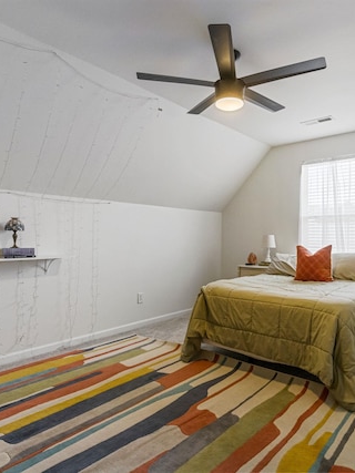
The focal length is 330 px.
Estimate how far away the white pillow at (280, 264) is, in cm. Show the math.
Edge pixels: (268, 267), (295, 267)
True size: about 34.0 cm
Apparent size = 295 - 268 = 27 px
Distance = focal length * true size / apparent size = 330 * 34.0 / 27 = 415.6 cm
